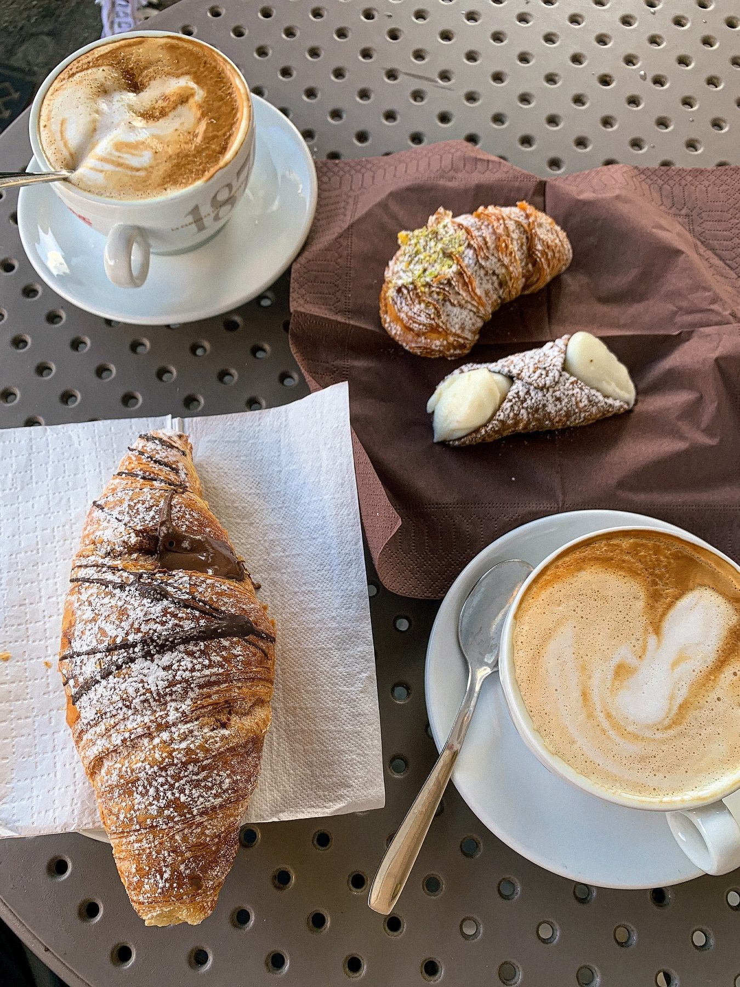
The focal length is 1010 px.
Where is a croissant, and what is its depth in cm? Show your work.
Pixel: (166, 680)
Edge pixels: (154, 431), (182, 921)
Size in pixels = √((182 - 154)² + (921 - 431)²) = 491 px
True size ≈ 19.0 cm
Distance = focal length · true size / size in pixels = 1010 · 19.0 / 491 = 39.1 cm
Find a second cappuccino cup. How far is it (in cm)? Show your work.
Pixel: (167, 204)
Edge pixels: (145, 30), (145, 279)
Size in pixels = 279 - 30 = 249 px
True size ≈ 10.7 cm
Distance = focal length · true size / size in pixels = 1010 · 10.7 / 249 = 43.4 cm
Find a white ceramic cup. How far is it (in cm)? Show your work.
Pixel: (161, 210)
Edge pixels: (39, 167), (236, 202)
Size in pixels = √((236 - 39)² + (202 - 167)²) = 200 px
True size ≈ 8.6 cm
Distance = focal length · true size / size in pixels = 1010 · 8.6 / 200 = 43.4 cm
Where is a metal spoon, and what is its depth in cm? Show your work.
Pixel: (479, 668)
Edge pixels: (382, 914), (512, 559)
Size in pixels = √((512 - 382)² + (914 - 559)²) = 378 px
True size ≈ 15.6 cm
Distance = focal length · true size / size in pixels = 1010 · 15.6 / 378 = 41.7 cm
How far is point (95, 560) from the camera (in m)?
0.41
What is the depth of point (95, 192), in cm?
42.6
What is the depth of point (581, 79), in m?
0.55
